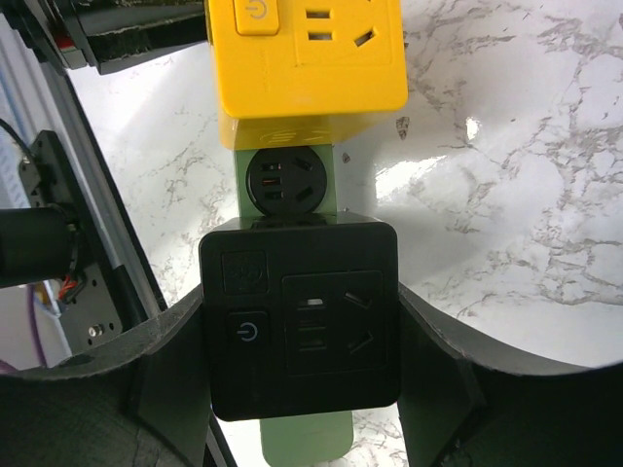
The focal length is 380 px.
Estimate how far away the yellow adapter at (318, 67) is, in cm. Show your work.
True size ~ 5.5 cm
Edge pixels: (216, 75), (404, 62)
Size in the image = sqrt((404 - 216)**2 + (75 - 62)**2) = 188 px
Distance = focal length * true size / size in the image = 380 * 5.5 / 188 = 11.1 cm
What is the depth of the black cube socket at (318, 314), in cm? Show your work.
True size ~ 5.8 cm
Edge pixels: (205, 321), (397, 310)
Size in the image = sqrt((397 - 205)**2 + (321 - 310)**2) = 192 px
Distance = focal length * true size / size in the image = 380 * 5.8 / 192 = 11.5 cm
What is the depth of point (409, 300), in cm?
11.6
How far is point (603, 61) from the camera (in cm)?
14.5
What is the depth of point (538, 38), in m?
0.15
